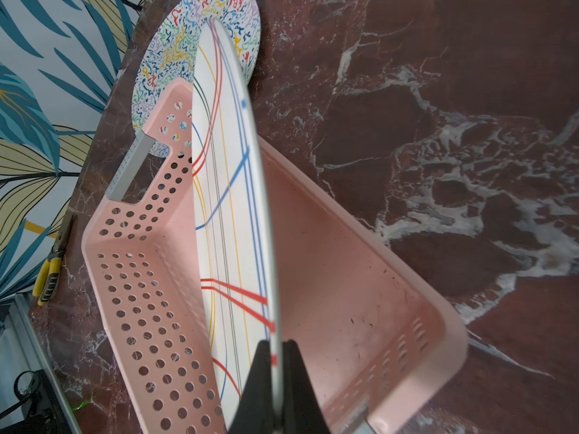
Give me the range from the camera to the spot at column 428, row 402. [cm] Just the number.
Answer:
17.8
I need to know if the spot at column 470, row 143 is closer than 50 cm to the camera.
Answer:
Yes
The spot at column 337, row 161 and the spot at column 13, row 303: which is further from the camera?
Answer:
spot at column 13, row 303
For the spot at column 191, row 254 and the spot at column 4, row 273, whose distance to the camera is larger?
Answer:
spot at column 4, row 273
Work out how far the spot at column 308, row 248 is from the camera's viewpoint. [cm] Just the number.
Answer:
23.0
